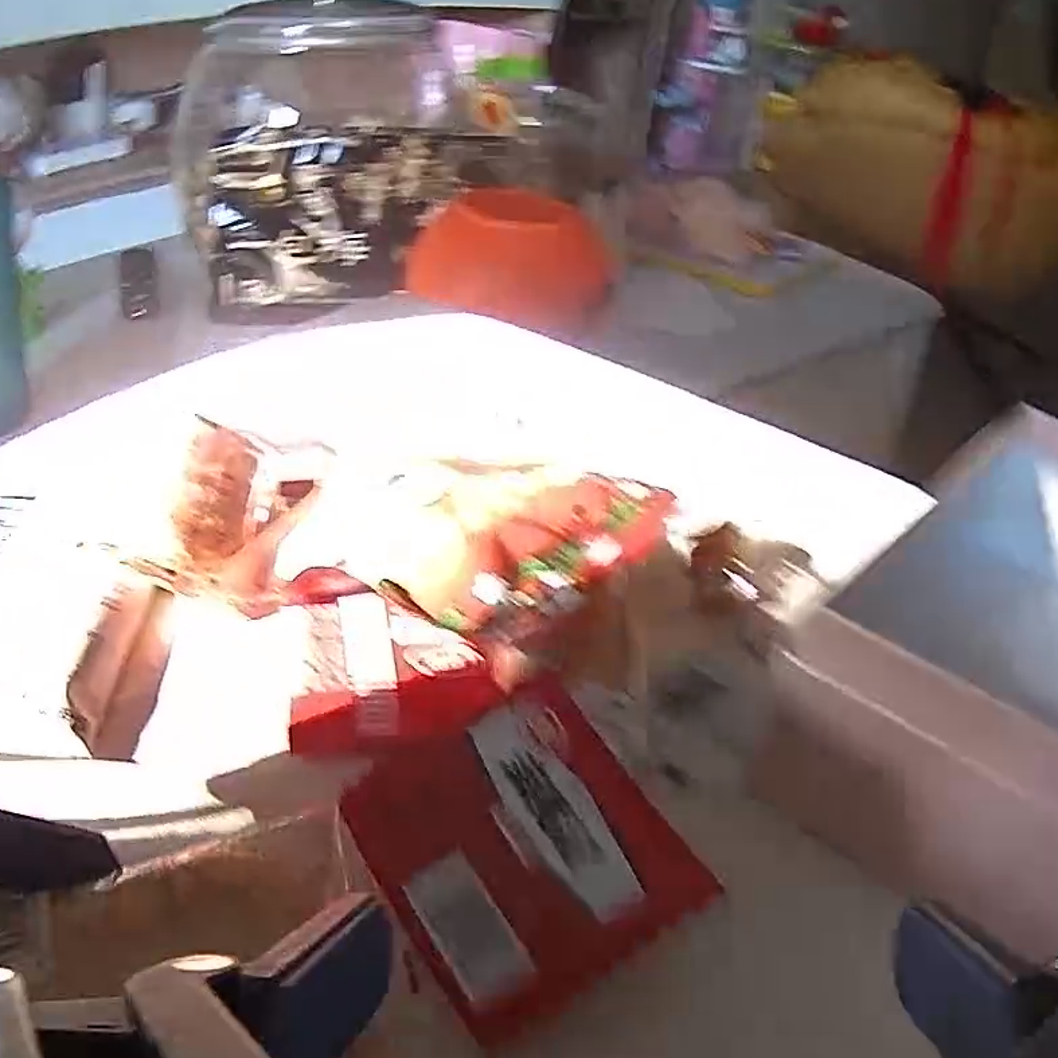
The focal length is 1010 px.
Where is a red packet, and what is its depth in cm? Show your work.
Pixel: (516, 850)
Edge pixels: (444, 740), (605, 971)
Span in the image = √((605 − 444)² + (971 − 740)²) = 282 px
Actual span ≈ 6.6 cm
Distance = focal length × actual span ÷ span in the image = 1010 × 6.6 ÷ 282 = 23.6 cm
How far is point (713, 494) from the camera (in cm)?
40.7
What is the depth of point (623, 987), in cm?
22.7
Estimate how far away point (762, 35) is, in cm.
302.2
